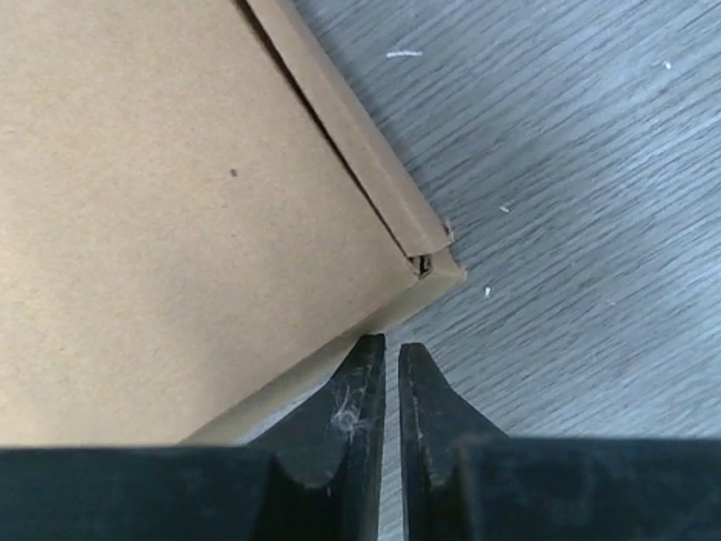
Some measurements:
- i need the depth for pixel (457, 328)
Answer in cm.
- About 17.1 centimetres.
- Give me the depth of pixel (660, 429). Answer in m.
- About 0.162 metres.
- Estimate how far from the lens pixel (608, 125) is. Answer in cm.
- About 15.8 centimetres.
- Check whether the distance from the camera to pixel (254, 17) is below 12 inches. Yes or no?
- Yes.
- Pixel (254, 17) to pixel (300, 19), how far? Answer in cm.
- About 1.8 centimetres.
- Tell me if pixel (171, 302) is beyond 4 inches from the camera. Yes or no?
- Yes.
